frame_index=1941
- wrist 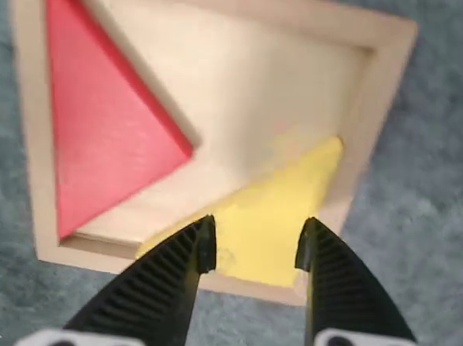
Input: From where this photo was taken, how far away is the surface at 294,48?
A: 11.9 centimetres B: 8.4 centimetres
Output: A
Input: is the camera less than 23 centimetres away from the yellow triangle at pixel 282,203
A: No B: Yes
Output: B
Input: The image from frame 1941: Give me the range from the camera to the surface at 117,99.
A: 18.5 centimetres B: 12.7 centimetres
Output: B
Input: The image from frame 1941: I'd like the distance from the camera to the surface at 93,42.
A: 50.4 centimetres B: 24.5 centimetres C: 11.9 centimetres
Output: C
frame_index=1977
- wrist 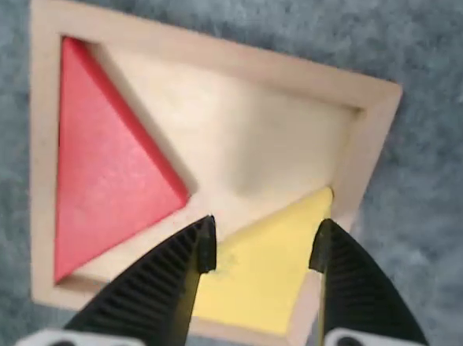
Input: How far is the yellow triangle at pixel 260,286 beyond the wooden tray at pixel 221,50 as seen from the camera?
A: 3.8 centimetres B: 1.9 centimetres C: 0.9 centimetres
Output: A
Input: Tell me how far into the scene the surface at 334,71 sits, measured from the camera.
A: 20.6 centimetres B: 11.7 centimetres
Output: B
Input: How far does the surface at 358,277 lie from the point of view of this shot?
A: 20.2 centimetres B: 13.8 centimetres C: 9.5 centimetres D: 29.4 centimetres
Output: C
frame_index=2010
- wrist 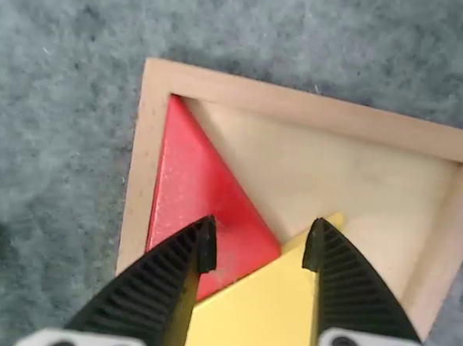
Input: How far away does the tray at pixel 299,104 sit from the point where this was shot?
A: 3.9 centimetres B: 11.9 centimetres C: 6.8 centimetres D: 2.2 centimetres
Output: B
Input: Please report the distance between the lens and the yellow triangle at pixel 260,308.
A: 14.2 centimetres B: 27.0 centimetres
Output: A
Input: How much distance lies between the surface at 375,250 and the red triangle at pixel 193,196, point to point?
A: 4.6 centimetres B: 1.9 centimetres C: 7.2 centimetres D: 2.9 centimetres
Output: C
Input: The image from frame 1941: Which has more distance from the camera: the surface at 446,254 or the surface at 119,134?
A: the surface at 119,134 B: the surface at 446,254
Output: B
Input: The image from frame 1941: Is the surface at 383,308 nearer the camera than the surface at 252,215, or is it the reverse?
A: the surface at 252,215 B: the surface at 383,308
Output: B
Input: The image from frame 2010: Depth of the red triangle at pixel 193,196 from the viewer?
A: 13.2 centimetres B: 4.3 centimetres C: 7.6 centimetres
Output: A
